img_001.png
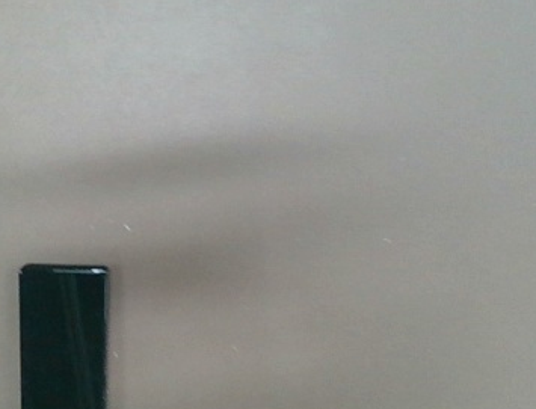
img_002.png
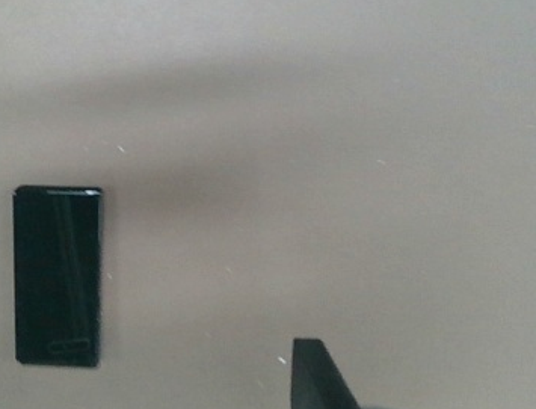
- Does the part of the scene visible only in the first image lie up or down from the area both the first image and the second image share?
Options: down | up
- up
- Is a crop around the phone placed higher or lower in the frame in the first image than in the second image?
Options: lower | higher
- lower
